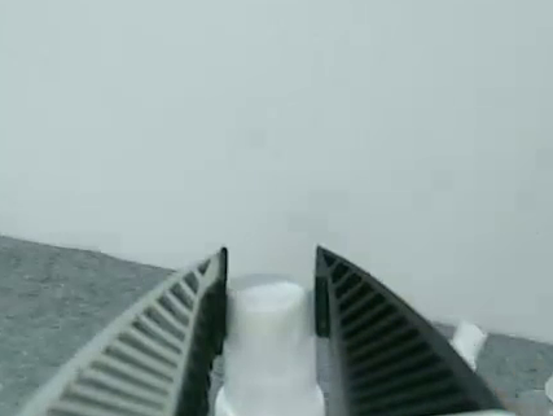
Estimate depth: pixel (x=440, y=75).
Answer: 44.5cm
What distance separates pixel (x=426, y=265) from the camera?
Answer: 53.5cm
I'd like the distance from the camera to pixel (x=494, y=268).
Answer: 53.4cm
depth of pixel (x=304, y=131)
Answer: 47.4cm
Can you tell how far pixel (x=380, y=80) is from the camera?
Answer: 45.0cm
